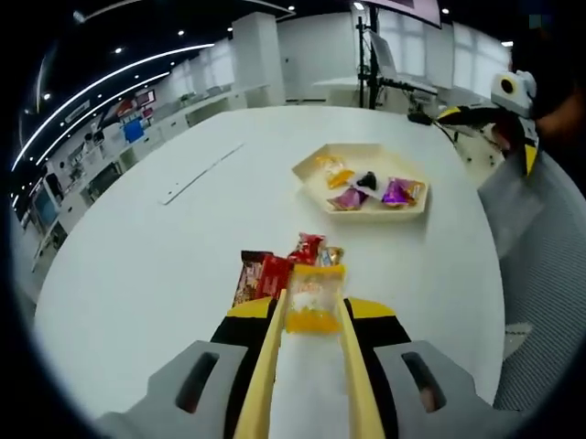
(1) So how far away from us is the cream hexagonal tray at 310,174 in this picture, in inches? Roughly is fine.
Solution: Roughly 12 in.
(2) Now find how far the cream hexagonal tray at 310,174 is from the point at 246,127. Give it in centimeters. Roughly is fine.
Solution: Roughly 45 cm.
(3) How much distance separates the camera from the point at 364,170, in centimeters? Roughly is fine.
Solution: Roughly 33 cm.
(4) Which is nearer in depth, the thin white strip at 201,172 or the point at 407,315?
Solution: The point at 407,315.
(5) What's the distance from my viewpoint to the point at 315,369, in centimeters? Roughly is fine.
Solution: Roughly 13 cm.
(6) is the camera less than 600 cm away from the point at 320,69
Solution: Yes.
